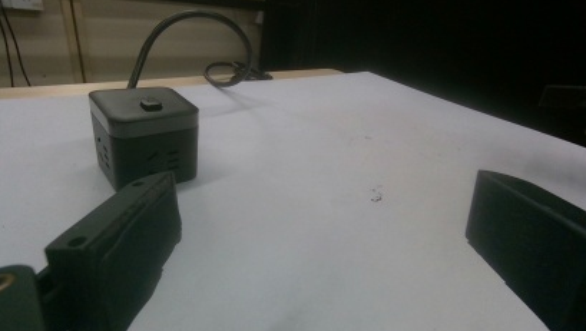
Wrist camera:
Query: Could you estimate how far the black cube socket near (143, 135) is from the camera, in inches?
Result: Somewhere near 7.8 in.
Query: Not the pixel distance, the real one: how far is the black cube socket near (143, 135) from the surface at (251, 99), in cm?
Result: Best guess: 23.8 cm.
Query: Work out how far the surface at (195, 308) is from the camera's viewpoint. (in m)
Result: Roughly 0.152 m.
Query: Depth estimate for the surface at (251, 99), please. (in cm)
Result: The depth is 42.2 cm.
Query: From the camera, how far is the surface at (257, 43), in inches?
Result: That's 68.1 in.
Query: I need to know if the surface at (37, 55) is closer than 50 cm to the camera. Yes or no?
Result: No.
